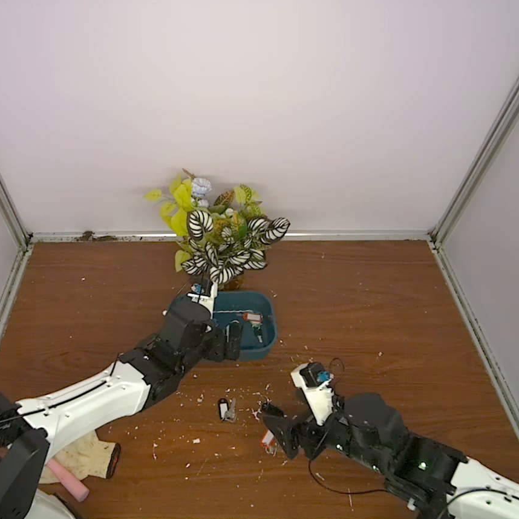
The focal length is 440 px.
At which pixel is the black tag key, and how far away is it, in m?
(226, 410), 0.914 m
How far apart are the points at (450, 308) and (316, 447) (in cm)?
63.4
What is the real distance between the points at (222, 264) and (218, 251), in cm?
2.6
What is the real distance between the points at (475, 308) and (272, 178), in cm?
62.7
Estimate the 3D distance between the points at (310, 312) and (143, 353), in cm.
54.5
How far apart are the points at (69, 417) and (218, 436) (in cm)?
45.7
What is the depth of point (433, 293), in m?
1.135
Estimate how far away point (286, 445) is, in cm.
69.8
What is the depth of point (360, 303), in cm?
110.5
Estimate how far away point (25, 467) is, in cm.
43.0
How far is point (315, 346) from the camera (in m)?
1.014
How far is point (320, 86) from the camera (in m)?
0.981
